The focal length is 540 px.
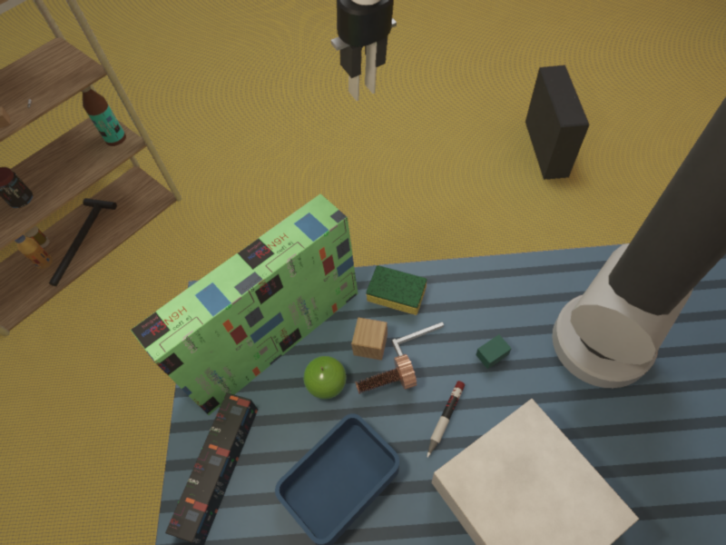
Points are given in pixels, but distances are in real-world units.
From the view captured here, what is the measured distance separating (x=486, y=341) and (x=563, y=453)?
20.6cm

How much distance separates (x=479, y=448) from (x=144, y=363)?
45.12 inches

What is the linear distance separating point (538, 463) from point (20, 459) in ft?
4.468

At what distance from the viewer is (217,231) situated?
1762mm

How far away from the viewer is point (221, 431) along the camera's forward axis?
2.389 feet

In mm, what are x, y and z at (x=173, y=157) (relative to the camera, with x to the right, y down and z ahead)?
(-689, -418, 1951)

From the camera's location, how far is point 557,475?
2.151 feet

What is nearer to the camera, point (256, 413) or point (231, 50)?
point (256, 413)

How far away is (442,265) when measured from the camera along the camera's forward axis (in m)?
0.901

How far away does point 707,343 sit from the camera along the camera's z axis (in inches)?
31.56

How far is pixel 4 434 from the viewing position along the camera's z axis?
144.1cm

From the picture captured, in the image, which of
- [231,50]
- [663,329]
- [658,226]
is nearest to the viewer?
[658,226]

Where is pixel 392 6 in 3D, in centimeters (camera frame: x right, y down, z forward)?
(3.5, -31.6, 63.7)

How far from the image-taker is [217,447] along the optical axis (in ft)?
2.352

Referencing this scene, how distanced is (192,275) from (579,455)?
1306mm

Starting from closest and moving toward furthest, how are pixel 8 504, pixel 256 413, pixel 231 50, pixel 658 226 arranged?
pixel 658 226
pixel 256 413
pixel 8 504
pixel 231 50

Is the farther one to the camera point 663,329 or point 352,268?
point 352,268

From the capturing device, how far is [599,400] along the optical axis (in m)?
0.767

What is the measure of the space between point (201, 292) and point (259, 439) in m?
0.245

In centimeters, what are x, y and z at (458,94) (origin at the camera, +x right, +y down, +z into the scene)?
(36.4, -67.5, 203.7)

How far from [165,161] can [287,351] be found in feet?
4.485

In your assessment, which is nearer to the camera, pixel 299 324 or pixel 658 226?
pixel 658 226

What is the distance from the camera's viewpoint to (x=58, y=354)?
155.8 cm
